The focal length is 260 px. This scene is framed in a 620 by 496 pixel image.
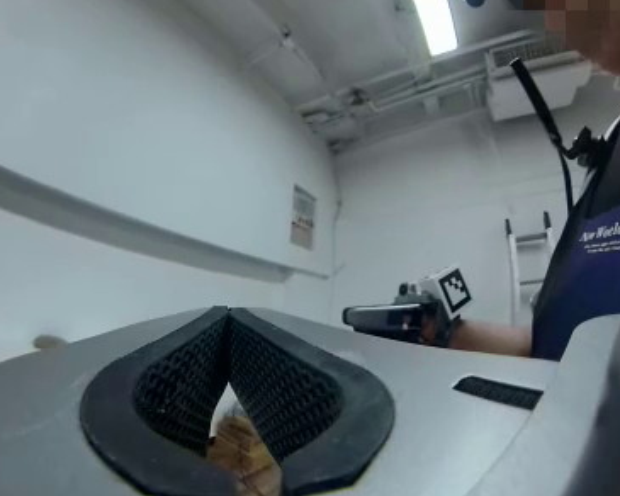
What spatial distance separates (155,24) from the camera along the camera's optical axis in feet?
3.58

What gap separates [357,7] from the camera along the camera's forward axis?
1679mm

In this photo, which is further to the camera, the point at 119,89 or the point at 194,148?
the point at 194,148

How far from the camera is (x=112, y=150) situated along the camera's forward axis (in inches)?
39.16

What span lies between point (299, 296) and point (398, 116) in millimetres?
2480

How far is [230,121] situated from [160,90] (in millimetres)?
642

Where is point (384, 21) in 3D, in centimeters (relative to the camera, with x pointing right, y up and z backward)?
(83.6, 192.7, -182.5)

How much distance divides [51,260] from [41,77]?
3.168 feet

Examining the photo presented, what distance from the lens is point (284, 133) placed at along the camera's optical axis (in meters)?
2.44

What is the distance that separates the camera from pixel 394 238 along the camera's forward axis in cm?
299.5

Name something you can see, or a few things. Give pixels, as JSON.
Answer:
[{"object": "glasses case", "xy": [50, 343]}]

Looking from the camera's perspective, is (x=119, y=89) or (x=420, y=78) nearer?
(x=119, y=89)

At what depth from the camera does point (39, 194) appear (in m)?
0.79

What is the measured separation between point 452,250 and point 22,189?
3.46 meters

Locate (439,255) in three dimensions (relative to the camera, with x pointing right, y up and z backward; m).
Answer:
(1.334, -0.114, -2.760)

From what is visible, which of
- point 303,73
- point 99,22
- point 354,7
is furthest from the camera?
point 303,73

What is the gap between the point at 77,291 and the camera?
3.313ft

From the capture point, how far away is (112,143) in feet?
3.25
